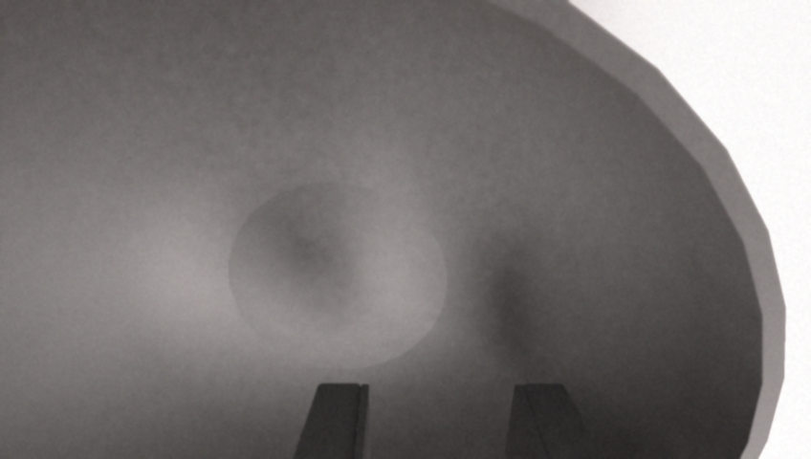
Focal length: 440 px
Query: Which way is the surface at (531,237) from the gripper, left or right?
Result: right
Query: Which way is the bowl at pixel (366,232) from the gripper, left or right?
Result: left
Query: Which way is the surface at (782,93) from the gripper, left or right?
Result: right
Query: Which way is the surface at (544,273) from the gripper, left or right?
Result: right
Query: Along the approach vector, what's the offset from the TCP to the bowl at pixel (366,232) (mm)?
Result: around 28 millimetres
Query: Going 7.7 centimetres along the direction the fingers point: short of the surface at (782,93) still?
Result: no
